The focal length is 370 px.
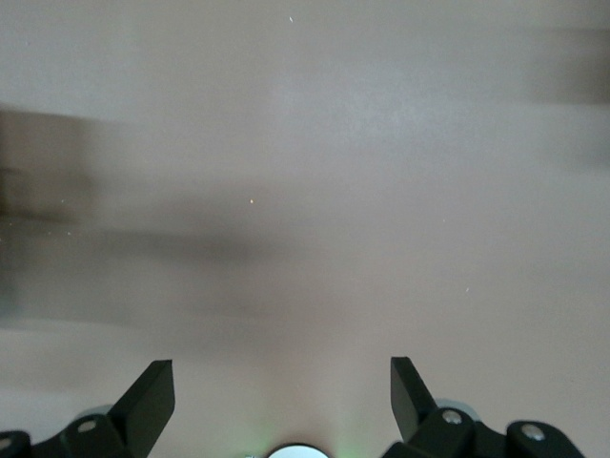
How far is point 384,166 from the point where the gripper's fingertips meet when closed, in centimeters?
46.1

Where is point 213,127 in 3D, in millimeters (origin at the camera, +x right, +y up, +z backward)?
(-146, 160, -570)

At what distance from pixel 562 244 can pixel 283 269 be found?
0.460 m

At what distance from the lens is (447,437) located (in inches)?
3.78

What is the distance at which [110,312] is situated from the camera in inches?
25.61

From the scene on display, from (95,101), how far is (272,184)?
300mm

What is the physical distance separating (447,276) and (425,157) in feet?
0.658

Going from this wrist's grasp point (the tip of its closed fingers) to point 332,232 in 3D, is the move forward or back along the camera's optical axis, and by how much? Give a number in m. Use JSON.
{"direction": "forward", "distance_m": 0.440}

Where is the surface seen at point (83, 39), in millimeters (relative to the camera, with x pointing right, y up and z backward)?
(-334, 285, -545)

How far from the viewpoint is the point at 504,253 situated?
23.74 inches

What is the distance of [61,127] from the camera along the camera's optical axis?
0.576 meters

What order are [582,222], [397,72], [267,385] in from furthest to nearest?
[267,385], [582,222], [397,72]

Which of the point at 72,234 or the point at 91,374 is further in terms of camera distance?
the point at 91,374

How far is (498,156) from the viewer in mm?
567

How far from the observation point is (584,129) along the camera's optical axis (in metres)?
0.553

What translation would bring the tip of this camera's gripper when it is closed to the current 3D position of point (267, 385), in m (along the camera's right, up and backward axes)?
(-0.063, -0.226, -0.512)

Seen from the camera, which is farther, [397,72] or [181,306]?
[181,306]

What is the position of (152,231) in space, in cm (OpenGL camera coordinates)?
(-25.9, -0.1, -61.2)

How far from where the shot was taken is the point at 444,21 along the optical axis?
525 millimetres

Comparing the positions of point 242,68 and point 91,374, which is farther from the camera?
point 91,374

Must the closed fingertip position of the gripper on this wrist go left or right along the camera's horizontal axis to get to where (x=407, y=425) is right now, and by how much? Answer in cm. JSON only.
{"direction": "right", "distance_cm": 4.6}

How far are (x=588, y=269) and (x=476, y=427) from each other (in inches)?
25.86

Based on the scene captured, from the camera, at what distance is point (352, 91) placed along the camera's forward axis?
1.809 feet

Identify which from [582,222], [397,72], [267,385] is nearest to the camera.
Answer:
[397,72]

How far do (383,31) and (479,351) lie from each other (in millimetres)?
550

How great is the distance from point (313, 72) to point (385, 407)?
594 mm

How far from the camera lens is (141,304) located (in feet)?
2.116
